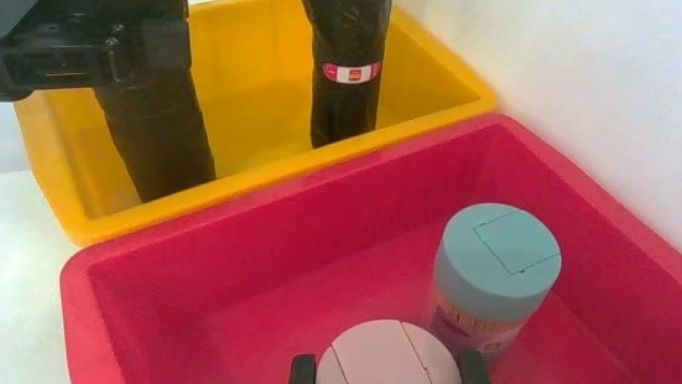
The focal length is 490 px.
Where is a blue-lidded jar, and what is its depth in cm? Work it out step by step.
Position in the image: (495, 255)
Endpoints: (434, 262), (543, 298)
Span in pixels = sqrt((543 - 434)^2 + (298 - 262)^2) = 115 px
Physical span: about 4.4 cm
Distance from the camera = focal length * physical span / span in pixels = 490 * 4.4 / 115 = 18.7 cm
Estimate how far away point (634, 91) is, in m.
0.222
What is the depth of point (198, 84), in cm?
34.8
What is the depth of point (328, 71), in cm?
27.2
